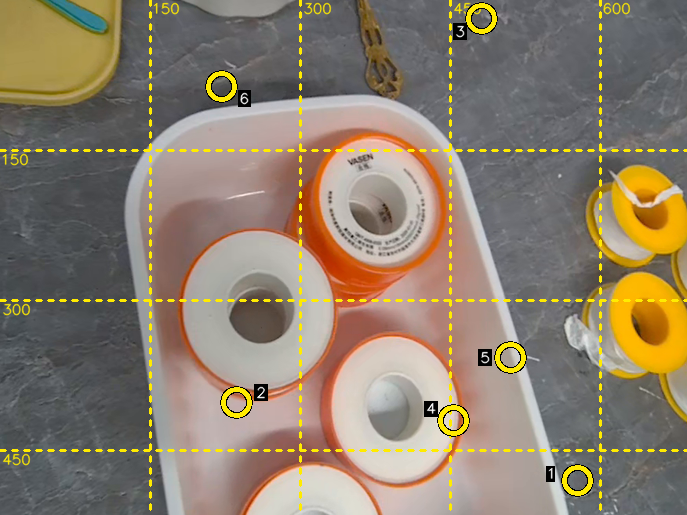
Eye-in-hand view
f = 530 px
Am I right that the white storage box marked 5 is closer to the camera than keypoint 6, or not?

yep

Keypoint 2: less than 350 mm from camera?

yep

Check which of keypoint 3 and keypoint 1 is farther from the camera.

keypoint 3

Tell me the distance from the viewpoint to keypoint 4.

270 mm

